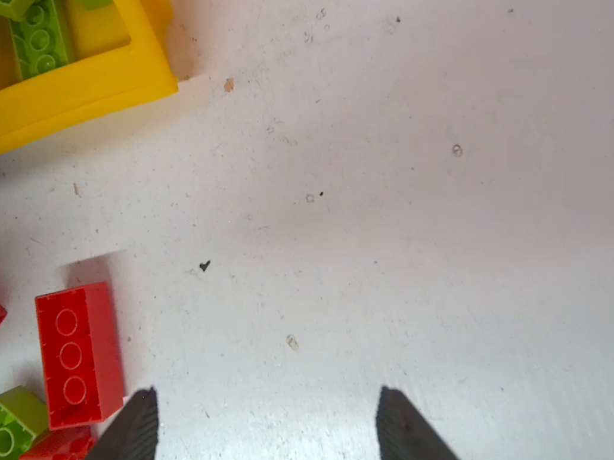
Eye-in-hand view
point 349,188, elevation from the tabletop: 0.0 cm
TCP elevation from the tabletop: 11.8 cm
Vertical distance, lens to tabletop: 21.5 cm
